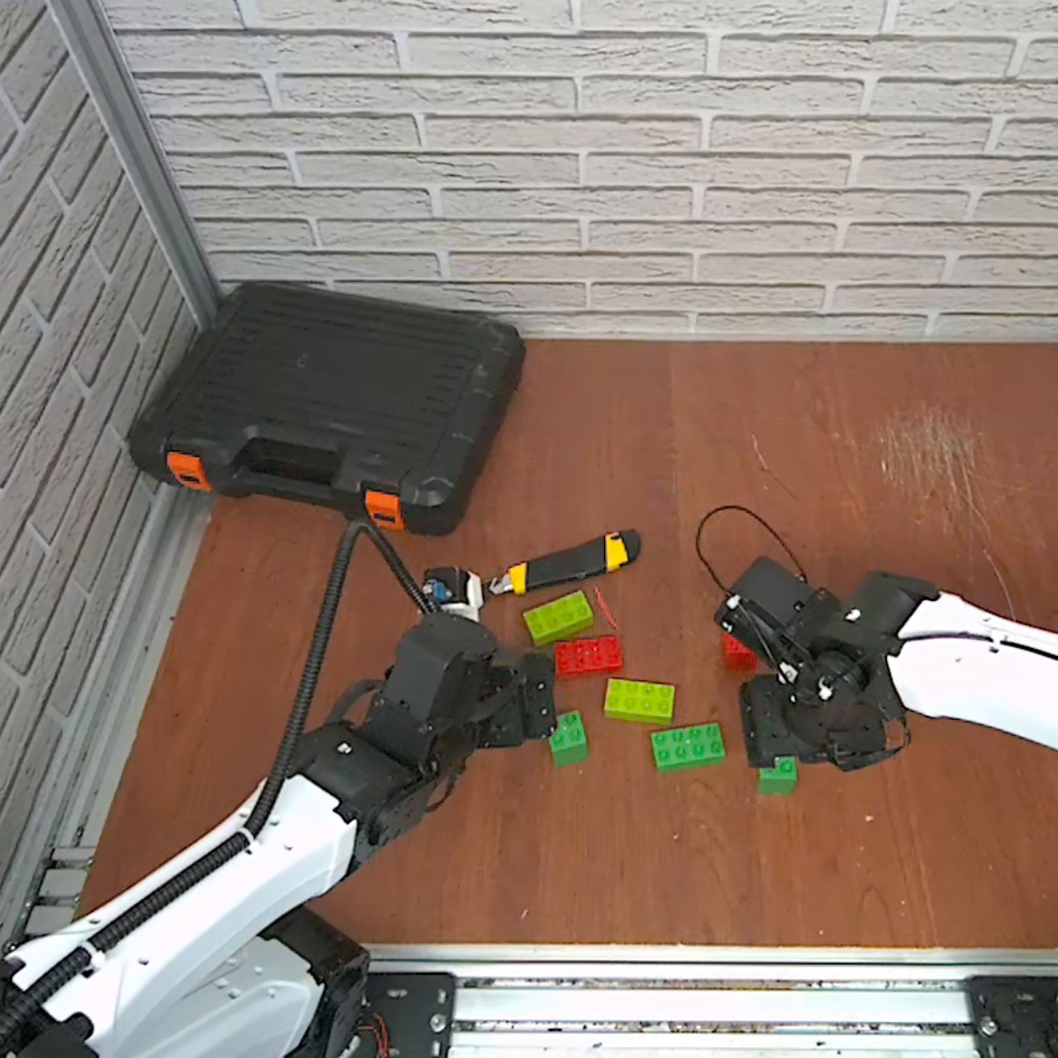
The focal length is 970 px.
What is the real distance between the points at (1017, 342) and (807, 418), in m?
0.32
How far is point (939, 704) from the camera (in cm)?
58.2
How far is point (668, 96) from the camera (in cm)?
102.1
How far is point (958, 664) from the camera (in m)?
0.56
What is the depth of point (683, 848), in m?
0.85
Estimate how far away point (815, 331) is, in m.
1.26
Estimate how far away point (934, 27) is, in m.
0.95
